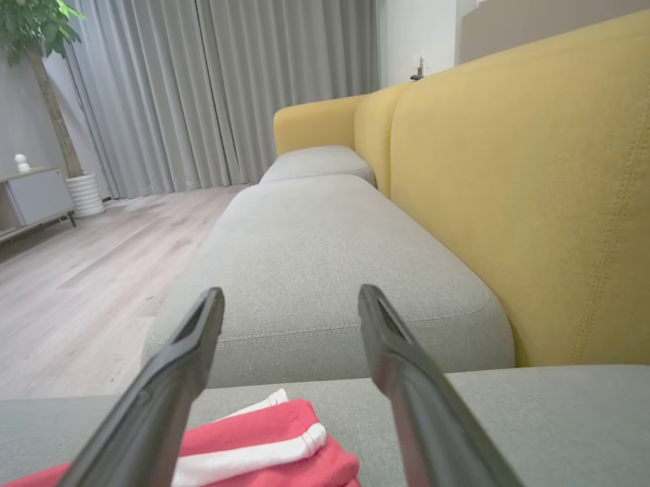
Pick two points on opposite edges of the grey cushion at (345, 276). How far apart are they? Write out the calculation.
Actual span ≈ 51.5 cm
Opposite edges: (171, 288), (468, 268)
Apparent span = √((468 − 171)² + (288 − 268)²) = 298 px
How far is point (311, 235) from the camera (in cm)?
70.0
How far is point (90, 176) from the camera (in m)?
2.881
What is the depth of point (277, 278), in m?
0.554
